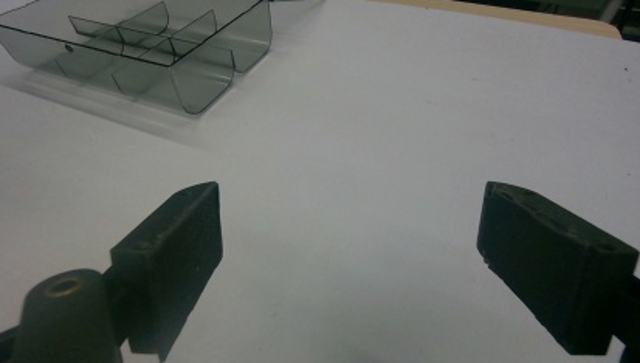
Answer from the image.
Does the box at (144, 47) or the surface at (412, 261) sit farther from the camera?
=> box at (144, 47)
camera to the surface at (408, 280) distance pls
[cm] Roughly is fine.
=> 16
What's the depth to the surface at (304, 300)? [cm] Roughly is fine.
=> 15
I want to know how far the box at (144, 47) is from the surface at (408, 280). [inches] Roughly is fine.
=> 12
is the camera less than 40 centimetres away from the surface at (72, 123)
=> yes
